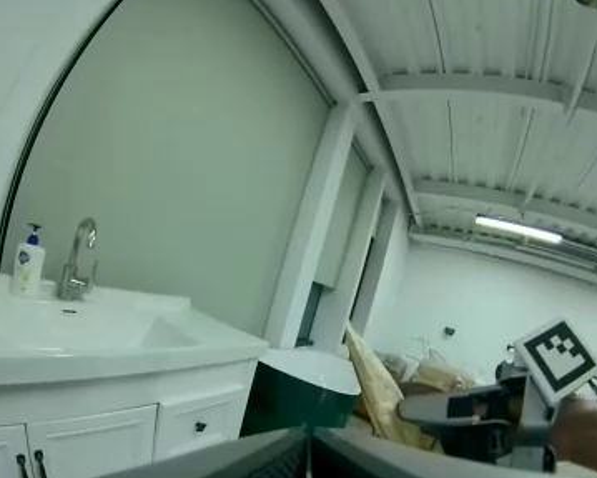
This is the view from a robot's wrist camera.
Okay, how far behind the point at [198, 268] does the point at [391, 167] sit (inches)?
63.3
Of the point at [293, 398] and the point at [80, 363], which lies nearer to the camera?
point at [80, 363]
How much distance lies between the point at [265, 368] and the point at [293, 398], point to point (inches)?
7.1
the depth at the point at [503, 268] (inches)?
131.5
